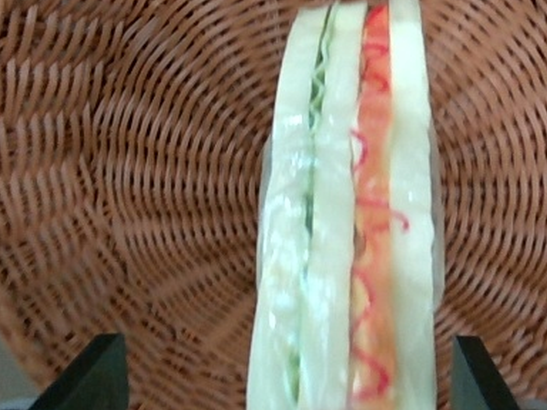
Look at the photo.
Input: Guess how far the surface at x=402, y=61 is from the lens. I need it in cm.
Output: 16.6 centimetres
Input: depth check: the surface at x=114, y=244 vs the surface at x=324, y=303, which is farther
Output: The surface at x=114, y=244
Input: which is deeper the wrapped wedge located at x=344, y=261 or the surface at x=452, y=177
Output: The surface at x=452, y=177
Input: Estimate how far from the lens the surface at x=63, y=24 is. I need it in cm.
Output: 21.8 centimetres
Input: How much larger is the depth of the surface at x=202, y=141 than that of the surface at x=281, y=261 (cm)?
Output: 9.5 centimetres
